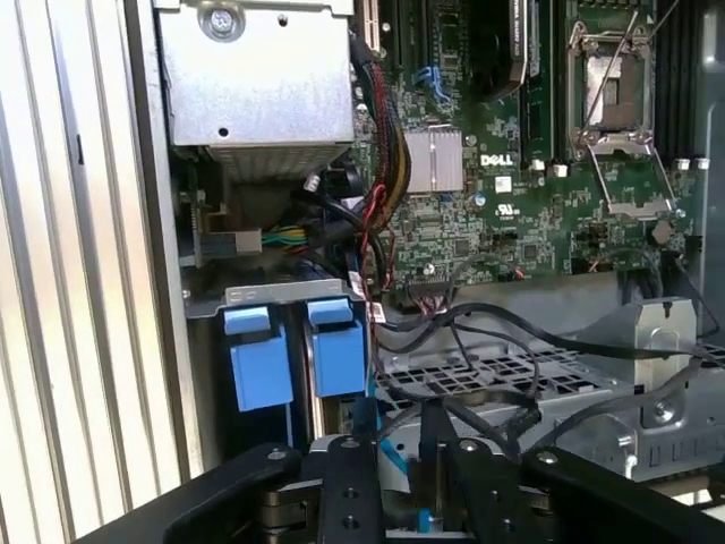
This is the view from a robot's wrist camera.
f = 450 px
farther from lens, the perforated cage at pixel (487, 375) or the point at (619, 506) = The perforated cage at pixel (487, 375)
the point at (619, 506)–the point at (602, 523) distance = 0.6 centimeters
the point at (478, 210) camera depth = 33.3 centimeters
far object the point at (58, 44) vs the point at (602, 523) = The point at (58, 44)
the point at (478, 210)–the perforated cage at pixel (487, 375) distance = 12.1 centimeters
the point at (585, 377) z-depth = 30.3 centimeters
